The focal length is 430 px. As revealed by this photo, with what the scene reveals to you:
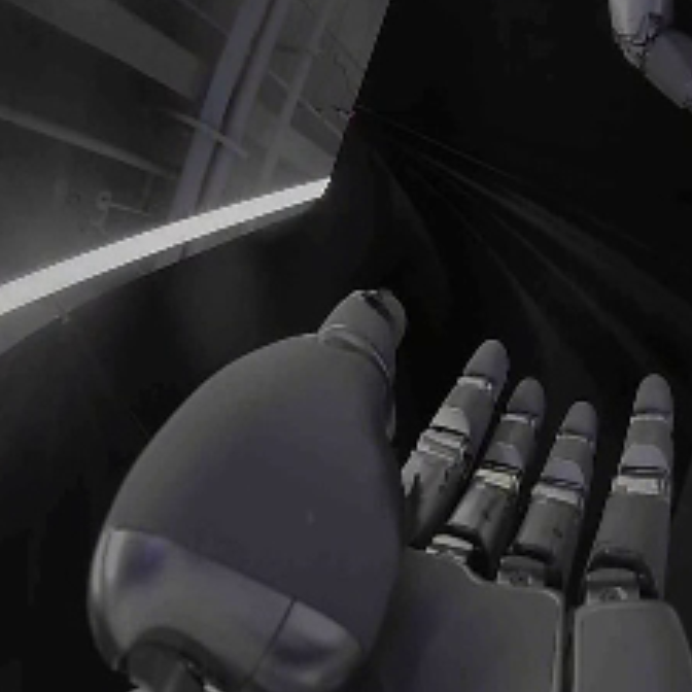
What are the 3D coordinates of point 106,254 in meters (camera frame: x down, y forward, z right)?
(-0.252, 1.384, -0.870)

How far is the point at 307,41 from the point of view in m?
2.897

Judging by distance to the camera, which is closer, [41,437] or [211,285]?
[41,437]

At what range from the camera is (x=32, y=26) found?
1418 millimetres

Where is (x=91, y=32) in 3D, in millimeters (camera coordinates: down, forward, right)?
(-1181, 1591, -1235)

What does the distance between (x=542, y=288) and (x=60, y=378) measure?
961 millimetres

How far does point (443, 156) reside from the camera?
1.169 meters

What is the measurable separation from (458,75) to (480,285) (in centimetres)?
60.2

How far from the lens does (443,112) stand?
1172 millimetres

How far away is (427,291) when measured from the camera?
909 millimetres

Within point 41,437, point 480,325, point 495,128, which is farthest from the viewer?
point 495,128

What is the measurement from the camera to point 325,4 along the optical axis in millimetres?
2871

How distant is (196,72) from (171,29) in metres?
0.283

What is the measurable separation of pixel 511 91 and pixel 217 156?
2179mm

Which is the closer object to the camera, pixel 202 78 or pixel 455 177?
pixel 455 177

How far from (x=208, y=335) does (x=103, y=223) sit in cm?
196.7

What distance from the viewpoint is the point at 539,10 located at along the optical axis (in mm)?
961

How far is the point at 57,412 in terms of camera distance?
620mm

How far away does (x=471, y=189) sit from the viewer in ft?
3.562

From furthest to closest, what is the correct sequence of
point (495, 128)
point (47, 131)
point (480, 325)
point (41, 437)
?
point (47, 131) → point (495, 128) → point (480, 325) → point (41, 437)

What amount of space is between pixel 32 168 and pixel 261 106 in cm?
159.2

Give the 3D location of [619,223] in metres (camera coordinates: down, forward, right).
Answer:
(-0.223, 0.880, 0.660)

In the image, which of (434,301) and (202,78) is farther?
(202,78)
